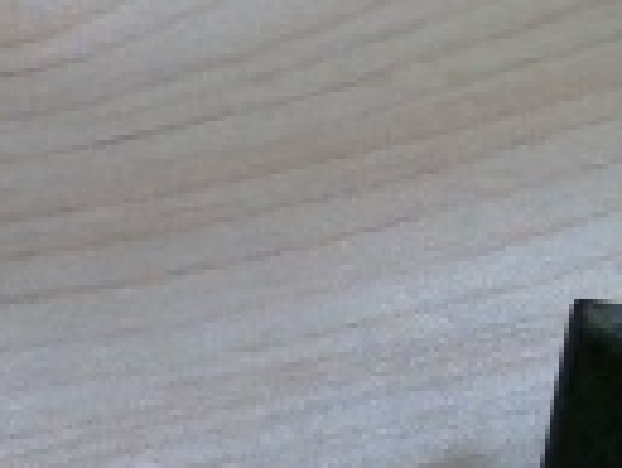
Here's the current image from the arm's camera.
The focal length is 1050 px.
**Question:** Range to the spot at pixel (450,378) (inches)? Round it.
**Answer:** Depth: 5 inches.

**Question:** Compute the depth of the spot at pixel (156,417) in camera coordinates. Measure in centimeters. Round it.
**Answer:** 11 centimeters from the camera.

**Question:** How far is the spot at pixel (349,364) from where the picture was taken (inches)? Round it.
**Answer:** That's 5 inches.

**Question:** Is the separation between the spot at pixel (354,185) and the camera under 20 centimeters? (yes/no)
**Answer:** yes

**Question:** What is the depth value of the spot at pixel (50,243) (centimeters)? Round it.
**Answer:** Close to 12 centimeters.

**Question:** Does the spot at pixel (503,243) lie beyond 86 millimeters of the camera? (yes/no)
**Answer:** yes

